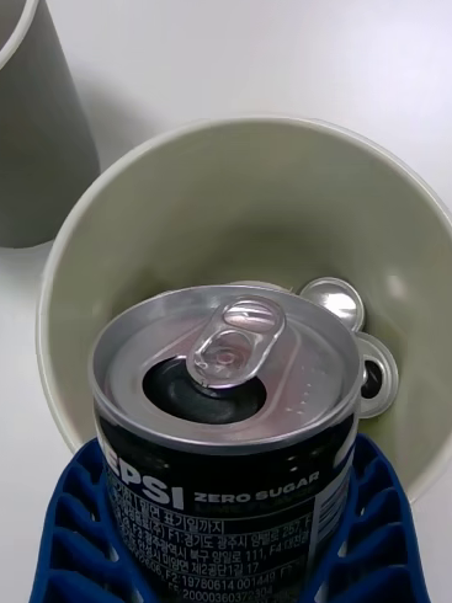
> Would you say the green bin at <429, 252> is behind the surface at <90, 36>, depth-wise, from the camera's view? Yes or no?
no
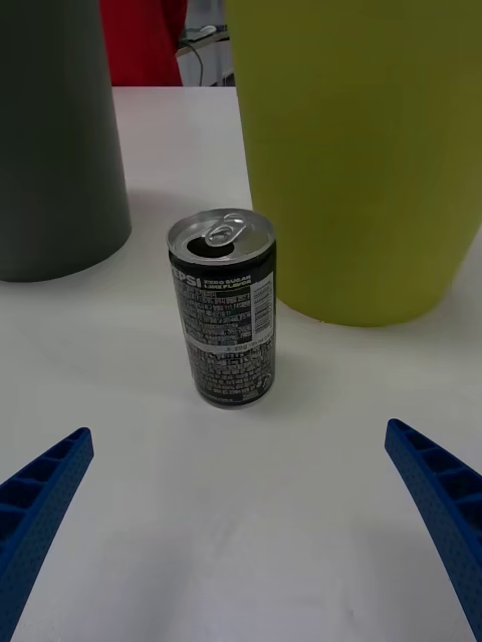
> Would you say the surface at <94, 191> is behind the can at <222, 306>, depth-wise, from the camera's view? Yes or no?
yes
